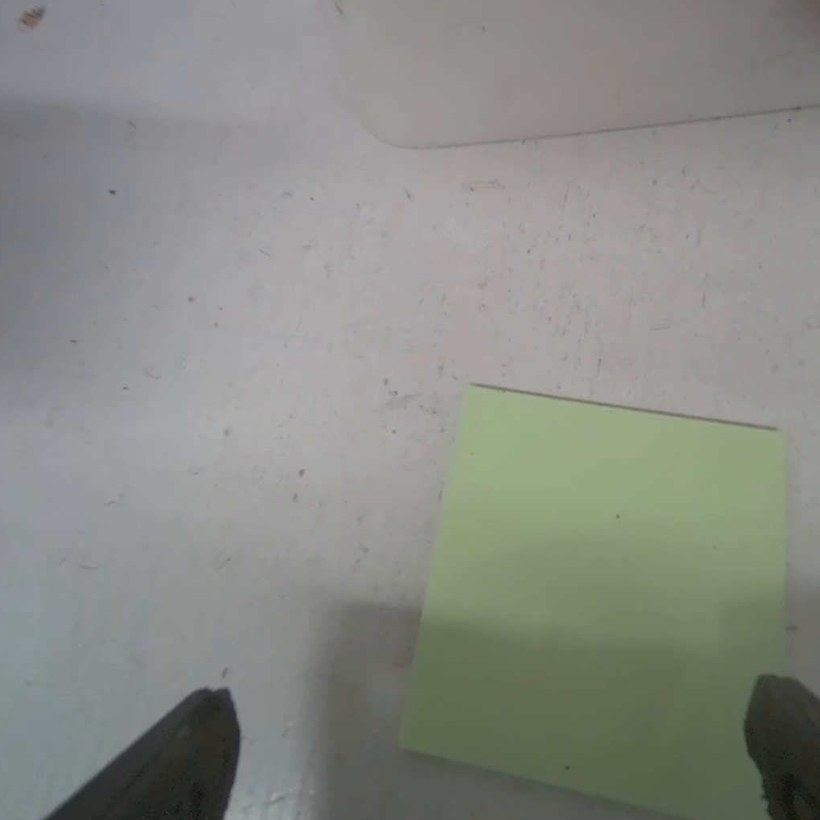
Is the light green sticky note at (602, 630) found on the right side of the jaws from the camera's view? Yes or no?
Yes.

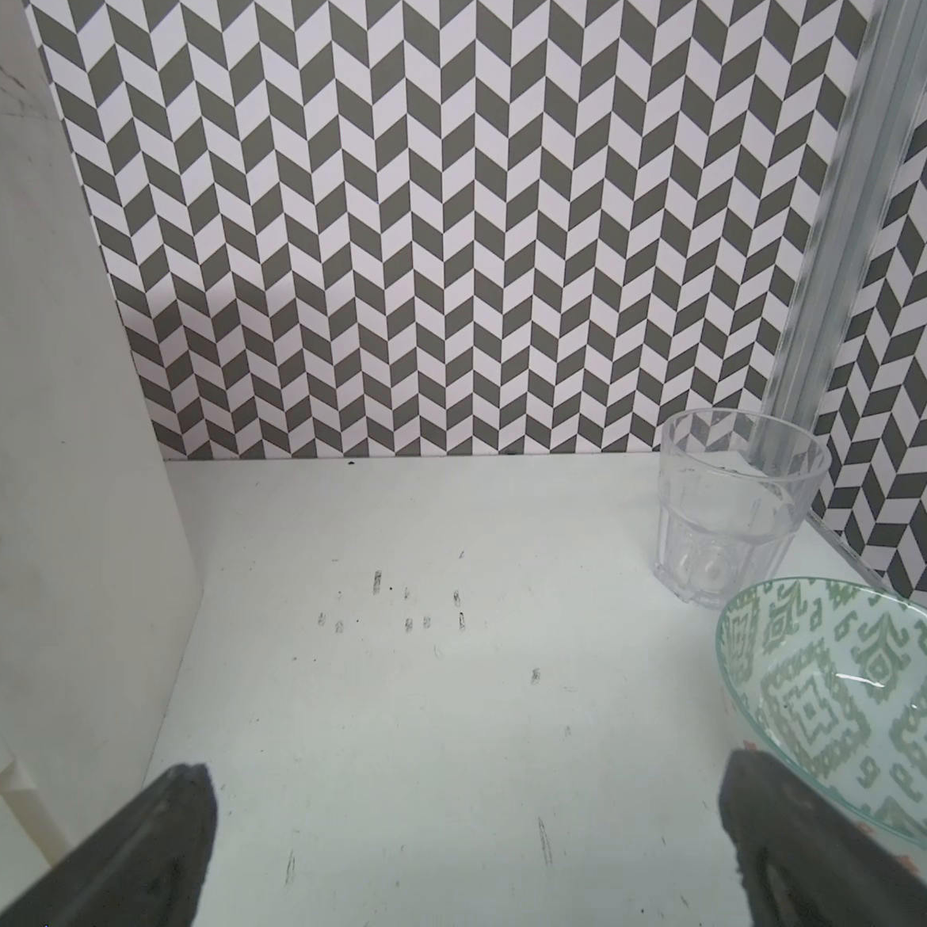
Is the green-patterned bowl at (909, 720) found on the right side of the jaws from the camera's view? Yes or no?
Yes.

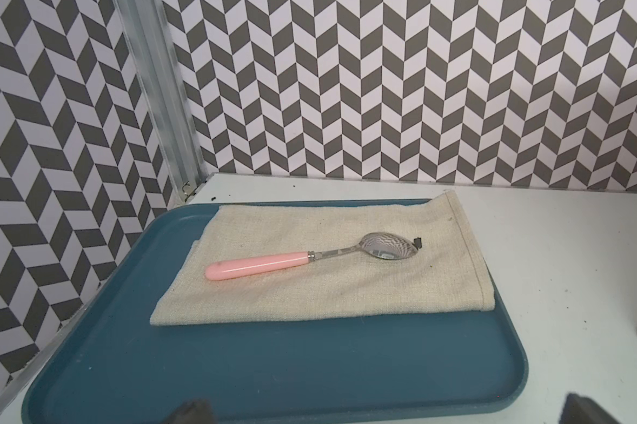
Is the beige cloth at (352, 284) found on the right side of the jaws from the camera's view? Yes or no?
No.

